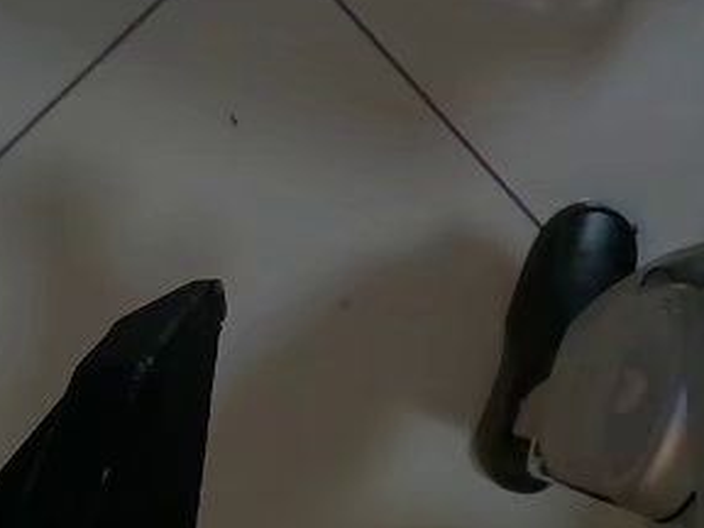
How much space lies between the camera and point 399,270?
0.618 m

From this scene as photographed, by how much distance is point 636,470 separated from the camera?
0.292 m

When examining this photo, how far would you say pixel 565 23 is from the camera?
23.25 inches

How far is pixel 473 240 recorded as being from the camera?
0.615 meters

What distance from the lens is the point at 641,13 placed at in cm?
58.7

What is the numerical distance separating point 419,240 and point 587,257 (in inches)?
4.07

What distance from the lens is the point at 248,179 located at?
61.4 centimetres

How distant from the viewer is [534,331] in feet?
1.968

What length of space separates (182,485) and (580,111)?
1.767 ft

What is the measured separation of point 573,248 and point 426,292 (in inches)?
3.72

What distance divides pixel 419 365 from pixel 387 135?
0.475 feet

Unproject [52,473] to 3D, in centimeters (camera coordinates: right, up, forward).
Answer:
(-2.4, -1.7, 8.4)

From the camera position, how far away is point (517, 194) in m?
0.608

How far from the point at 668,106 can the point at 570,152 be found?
6.6 centimetres

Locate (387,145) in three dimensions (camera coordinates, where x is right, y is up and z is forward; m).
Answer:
(0.022, 0.073, 0.607)

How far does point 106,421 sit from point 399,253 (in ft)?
1.746

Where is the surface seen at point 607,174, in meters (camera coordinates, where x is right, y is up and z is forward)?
(0.158, 0.055, 0.604)

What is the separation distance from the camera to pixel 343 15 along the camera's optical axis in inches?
23.55
